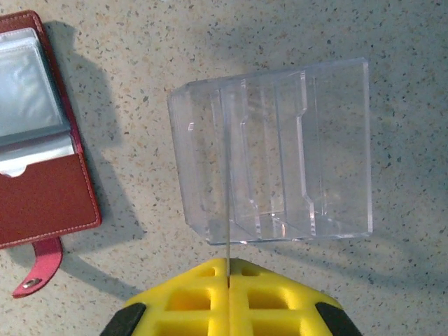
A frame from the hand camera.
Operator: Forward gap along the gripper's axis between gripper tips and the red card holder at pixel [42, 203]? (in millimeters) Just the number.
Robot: 104
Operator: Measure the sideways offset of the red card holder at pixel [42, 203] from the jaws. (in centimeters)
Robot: 14.0 left
